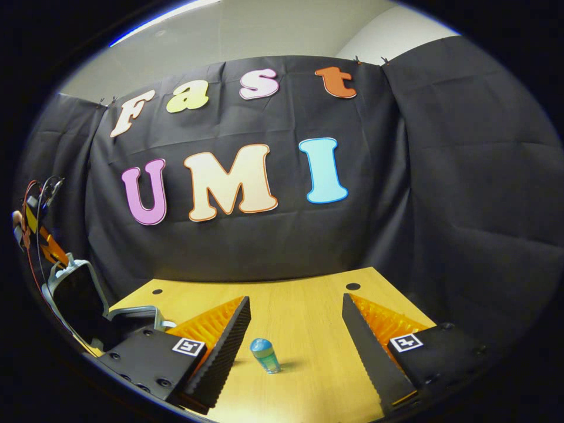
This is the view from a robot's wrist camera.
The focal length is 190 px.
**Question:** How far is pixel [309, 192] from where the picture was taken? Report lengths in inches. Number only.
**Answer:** 30.0

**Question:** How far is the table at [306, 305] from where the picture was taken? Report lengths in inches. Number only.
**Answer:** 21.5

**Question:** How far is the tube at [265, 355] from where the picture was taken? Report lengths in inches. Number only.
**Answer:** 9.8

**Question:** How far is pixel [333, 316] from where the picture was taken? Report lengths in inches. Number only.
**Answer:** 18.3

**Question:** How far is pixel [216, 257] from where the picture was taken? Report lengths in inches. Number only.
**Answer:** 29.7

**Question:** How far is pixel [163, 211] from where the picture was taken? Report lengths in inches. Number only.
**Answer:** 28.1

